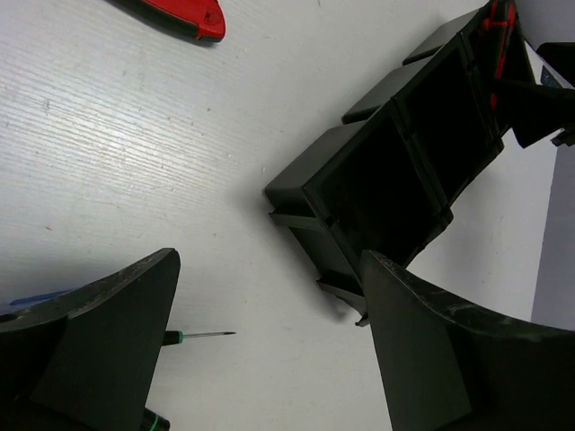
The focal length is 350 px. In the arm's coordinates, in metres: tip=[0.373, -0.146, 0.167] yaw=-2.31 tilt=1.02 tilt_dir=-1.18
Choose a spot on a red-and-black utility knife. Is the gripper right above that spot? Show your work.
Red-and-black utility knife: at (184, 18)
Going straight down, the gripper lands at: (162, 238)
Offset right in the image ~ 0.007 m
Offset up in the image ~ 0.162 m
Image right, in the arm's axes = (cos(yaw), sin(yaw)) = (cos(-2.31), sin(-2.31)) = (-0.674, -0.739)
Image up, in the arm's axes = (-sin(yaw), cos(yaw)) = (0.739, -0.674)
Move = offset right * image right + offset up * image up = 0.007 * (-0.674, -0.739) + 0.162 * (0.739, -0.674) = (0.115, -0.114) m
Goal = tip + move = (0.373, -0.146) + (0.115, -0.114) = (0.488, -0.260) m
Distance to move = sqrt(0.115**2 + (-0.114)**2) = 0.162 m
Lined up (within 0.02 m)? 0.162 >= 0.02, so no
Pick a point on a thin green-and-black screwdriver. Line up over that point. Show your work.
Thin green-and-black screwdriver: at (172, 337)
Going straight down, the gripper lands at: (162, 238)
Offset right in the image ~ 0.008 m
Offset up in the image ~ -0.078 m
Image right, in the arm's axes = (cos(yaw), sin(yaw)) = (cos(-2.31), sin(-2.31)) = (-0.674, -0.739)
Image up, in the arm's axes = (-sin(yaw), cos(yaw)) = (0.739, -0.674)
Move = offset right * image right + offset up * image up = 0.008 * (-0.674, -0.739) + (-0.078) * (0.739, -0.674) = (-0.063, 0.047) m
Goal = tip + move = (0.373, -0.146) + (-0.063, 0.047) = (0.310, -0.099) m
Distance to move = sqrt((-0.063)**2 + 0.047**2) = 0.079 m
Lined up already (within 0.02 m)? 0.079 >= 0.02, so no
